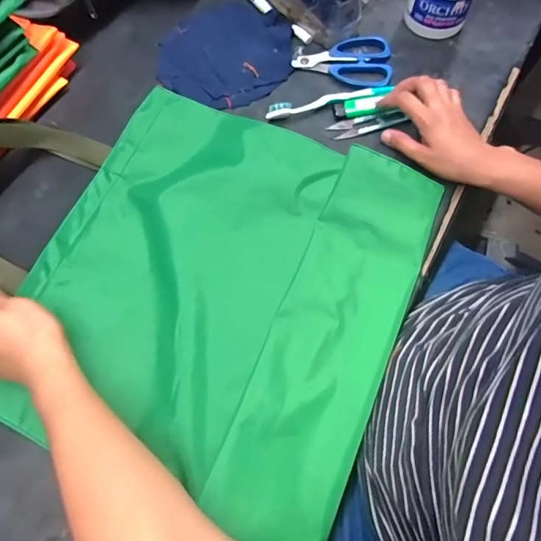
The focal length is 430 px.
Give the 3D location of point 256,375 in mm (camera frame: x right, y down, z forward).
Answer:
(-12, 87, 399)

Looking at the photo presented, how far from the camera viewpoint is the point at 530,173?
1.369 ft

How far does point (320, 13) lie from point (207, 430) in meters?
0.477

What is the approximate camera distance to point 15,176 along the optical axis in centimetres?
49.8

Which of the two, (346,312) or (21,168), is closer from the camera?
(346,312)

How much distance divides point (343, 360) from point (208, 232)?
0.609 ft

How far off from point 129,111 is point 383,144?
323mm

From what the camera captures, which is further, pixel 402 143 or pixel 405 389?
pixel 402 143

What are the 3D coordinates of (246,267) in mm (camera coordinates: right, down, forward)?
(-25, -7, 456)

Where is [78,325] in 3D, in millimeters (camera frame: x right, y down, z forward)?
(-190, 50, 442)

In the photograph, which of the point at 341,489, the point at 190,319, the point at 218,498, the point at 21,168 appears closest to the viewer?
the point at 218,498

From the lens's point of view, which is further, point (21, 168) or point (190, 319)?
point (21, 168)

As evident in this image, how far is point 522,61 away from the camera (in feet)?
1.705

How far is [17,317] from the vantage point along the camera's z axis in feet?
1.247

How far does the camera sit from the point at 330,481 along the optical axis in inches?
15.23

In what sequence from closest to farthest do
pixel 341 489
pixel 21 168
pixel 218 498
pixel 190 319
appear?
pixel 218 498
pixel 341 489
pixel 190 319
pixel 21 168

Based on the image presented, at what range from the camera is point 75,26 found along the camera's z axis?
0.526 metres

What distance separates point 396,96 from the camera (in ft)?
1.488

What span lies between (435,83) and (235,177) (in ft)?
0.810

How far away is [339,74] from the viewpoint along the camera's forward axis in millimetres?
510

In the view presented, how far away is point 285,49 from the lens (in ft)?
1.692

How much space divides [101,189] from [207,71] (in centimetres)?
20.2

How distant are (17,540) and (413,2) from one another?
687mm
